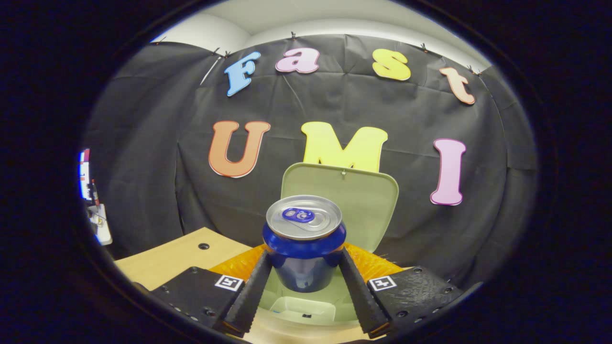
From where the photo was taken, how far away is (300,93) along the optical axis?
1.986ft

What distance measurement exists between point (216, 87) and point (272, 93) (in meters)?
0.429

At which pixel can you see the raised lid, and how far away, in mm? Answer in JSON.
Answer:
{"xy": [363, 196], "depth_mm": 230}

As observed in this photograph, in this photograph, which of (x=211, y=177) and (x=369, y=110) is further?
(x=211, y=177)

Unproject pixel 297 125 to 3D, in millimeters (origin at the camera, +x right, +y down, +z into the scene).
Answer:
(-47, -247, 613)

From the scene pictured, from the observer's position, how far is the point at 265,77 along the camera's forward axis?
0.622 m

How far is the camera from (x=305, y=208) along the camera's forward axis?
127 mm

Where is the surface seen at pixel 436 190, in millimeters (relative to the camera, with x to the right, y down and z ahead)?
(503, 59, 434)

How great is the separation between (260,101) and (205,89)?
473mm

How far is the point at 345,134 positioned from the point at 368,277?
578 millimetres

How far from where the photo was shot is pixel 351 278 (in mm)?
81

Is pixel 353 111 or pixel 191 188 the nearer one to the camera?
pixel 353 111

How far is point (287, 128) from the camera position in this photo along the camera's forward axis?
619 mm

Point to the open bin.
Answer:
[306,306]

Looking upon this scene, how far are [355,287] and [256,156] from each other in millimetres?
645

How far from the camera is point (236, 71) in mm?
636

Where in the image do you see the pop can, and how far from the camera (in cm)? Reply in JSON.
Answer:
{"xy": [303, 243], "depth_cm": 9.6}

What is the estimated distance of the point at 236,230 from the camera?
0.654m

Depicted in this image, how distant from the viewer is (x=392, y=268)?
0.077m

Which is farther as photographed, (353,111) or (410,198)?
(353,111)
